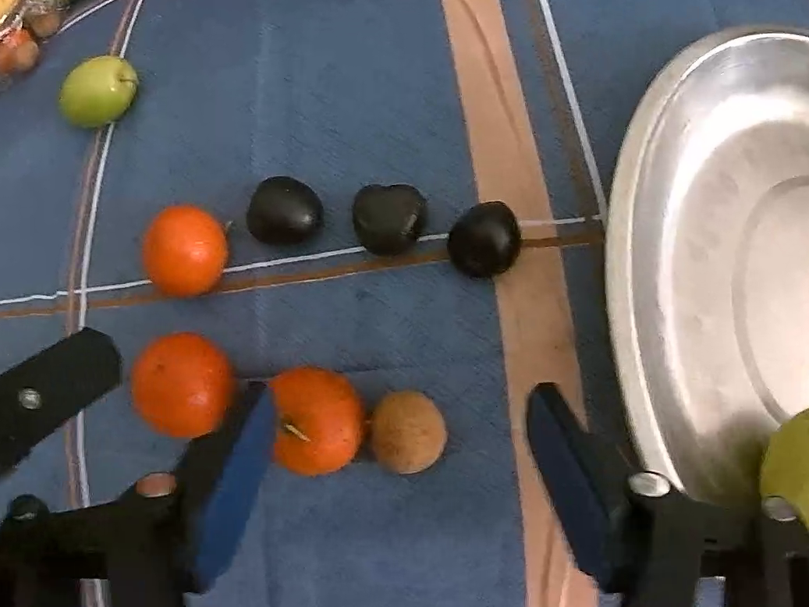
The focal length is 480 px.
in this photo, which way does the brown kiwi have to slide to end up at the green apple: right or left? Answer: left
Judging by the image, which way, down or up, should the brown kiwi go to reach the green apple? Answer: up
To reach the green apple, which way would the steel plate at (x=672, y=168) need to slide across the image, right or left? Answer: left
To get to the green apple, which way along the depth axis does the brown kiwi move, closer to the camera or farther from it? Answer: farther
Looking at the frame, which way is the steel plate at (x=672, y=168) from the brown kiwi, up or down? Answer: up
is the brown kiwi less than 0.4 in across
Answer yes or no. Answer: no
